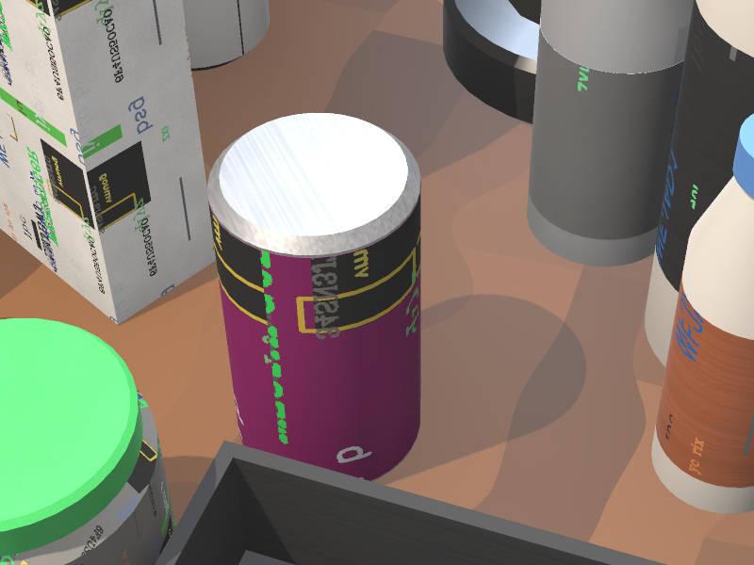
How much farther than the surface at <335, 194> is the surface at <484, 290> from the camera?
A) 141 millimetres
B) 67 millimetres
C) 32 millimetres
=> A)
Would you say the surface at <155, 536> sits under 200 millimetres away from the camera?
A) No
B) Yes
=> A)
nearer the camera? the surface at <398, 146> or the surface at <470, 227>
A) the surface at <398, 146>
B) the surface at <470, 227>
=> A)
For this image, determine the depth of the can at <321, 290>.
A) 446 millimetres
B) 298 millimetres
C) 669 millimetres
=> A)
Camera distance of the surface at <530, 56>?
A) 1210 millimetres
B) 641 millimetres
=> B)
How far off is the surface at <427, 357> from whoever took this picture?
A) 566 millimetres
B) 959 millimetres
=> A)
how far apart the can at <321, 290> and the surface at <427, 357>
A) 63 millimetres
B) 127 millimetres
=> B)
